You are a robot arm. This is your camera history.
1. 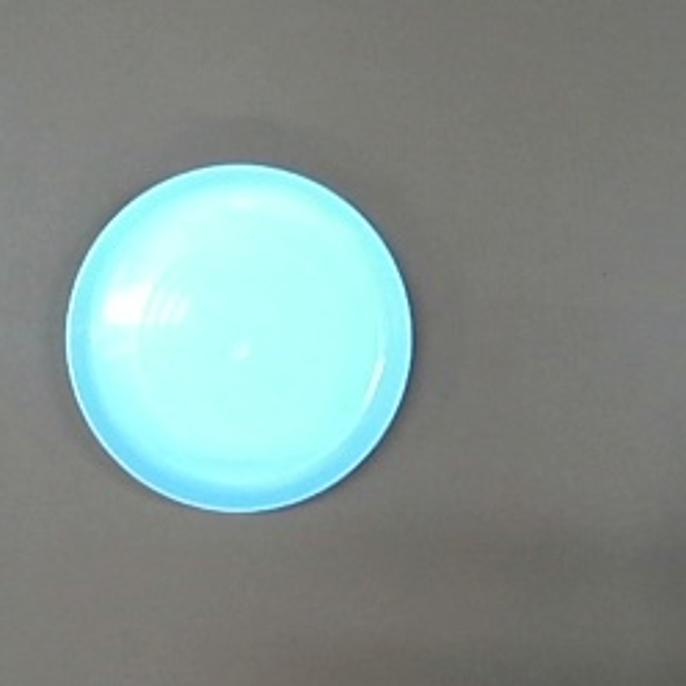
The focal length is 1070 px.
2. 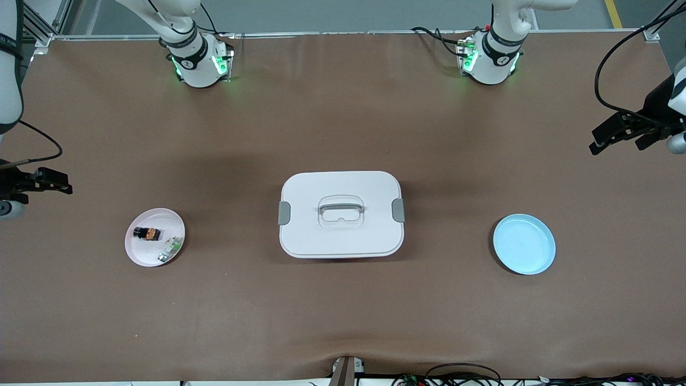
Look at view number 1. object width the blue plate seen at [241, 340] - 18.6 cm.
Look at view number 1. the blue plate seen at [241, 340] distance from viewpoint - 58.7 cm.
